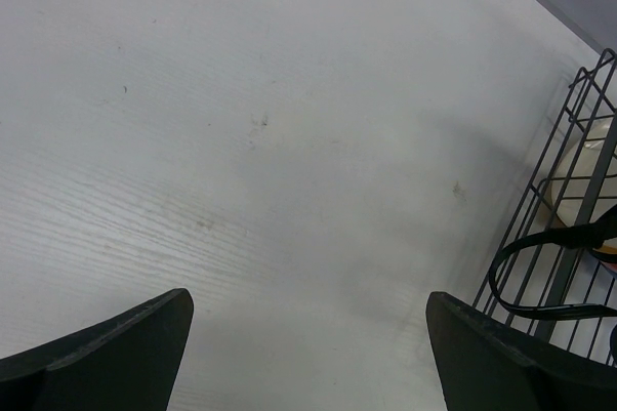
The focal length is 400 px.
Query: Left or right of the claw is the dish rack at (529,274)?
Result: right
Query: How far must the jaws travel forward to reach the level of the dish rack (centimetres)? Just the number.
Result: 15.7
